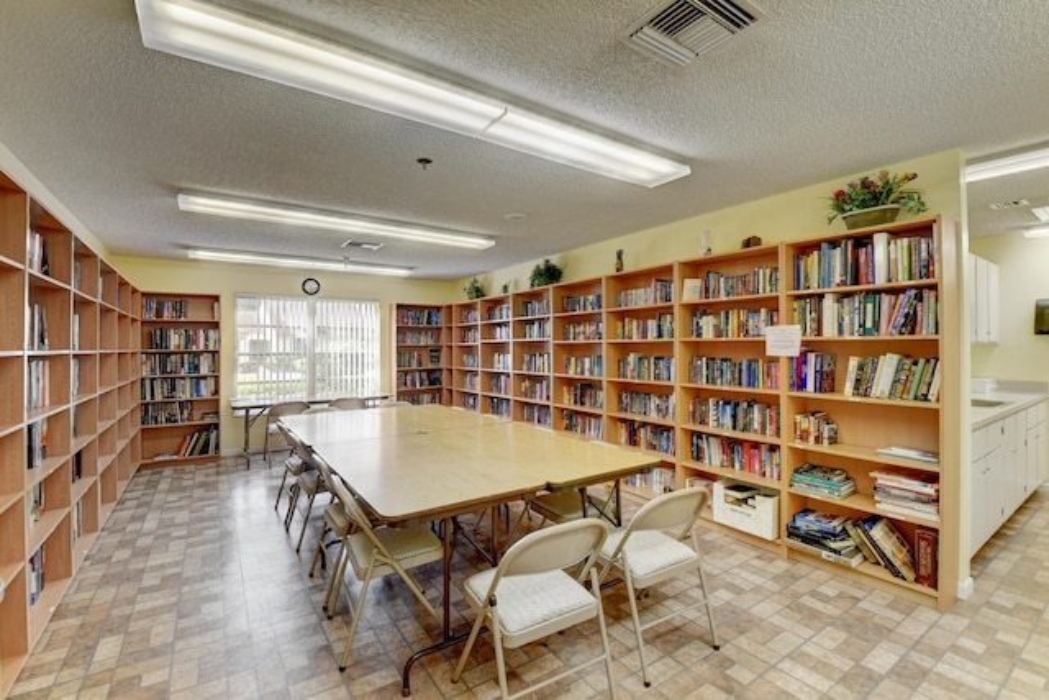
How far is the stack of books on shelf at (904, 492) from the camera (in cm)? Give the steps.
Edge pixels: (873, 489), (939, 499)
Actual size ≈ 38.5 cm
Size in pixels = √((939 - 873)² + (499 - 489)²) = 67 px
Focal length ≈ 460 px
Distance = focal length · actual size / size in pixels = 460 · 38.5 / 67 = 264.3 cm
